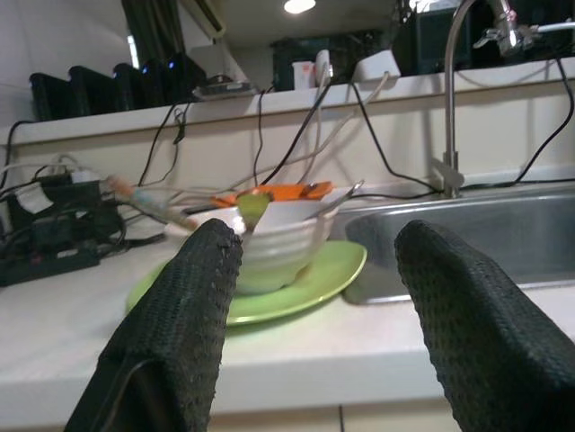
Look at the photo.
How far would I have to move to get from the point at (x=383, y=238) to the point at (x=64, y=29) in a straight line? (in millimeters) Leave out the unit.
1026

Which one is less deep in the scene, the point at (x=64, y=29) or the point at (x=282, y=179)?
point at (x=282, y=179)

Please estimate how far the point at (x=66, y=94) lies from the point at (x=332, y=46). (in millimeters) Leave out the unit.
592

Of the point at (x=383, y=238) and the point at (x=66, y=94), which lies nearer to the camera?
point at (x=383, y=238)

Report the depth value at the point at (x=507, y=127). (in millimeters) Leave out the unit.
720

Which lies at a shorter distance from the camera: the point at (x=54, y=323) or the point at (x=332, y=46)?
point at (x=54, y=323)

